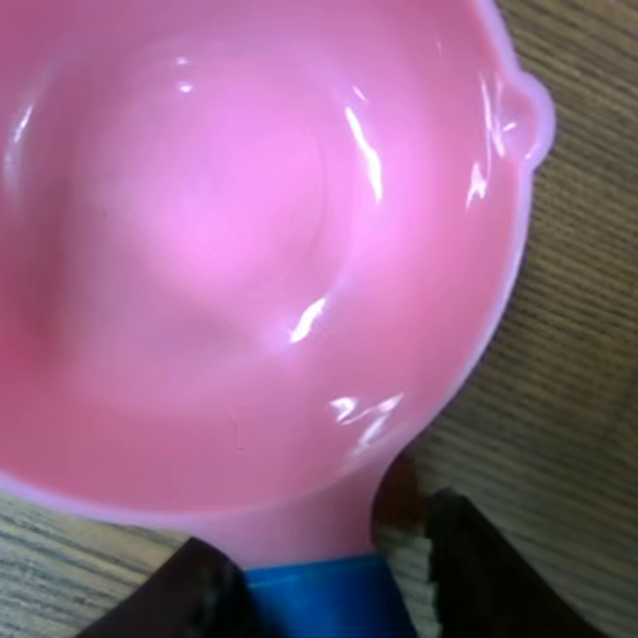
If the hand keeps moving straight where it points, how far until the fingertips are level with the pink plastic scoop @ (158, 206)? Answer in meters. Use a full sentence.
The axial distance from the jaws to the pink plastic scoop @ (158, 206) is 0.018m.
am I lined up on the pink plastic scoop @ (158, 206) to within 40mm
no
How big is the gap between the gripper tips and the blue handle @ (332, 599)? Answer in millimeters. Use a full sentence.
The distance separating the blue handle @ (332, 599) from the fingertips is 21mm.
